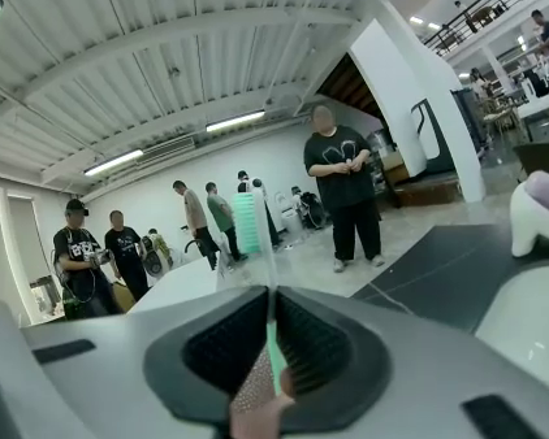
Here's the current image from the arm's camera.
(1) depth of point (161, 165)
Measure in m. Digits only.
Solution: 3.42
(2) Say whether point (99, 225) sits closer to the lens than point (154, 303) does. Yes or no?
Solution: no
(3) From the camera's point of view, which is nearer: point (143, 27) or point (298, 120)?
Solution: point (143, 27)
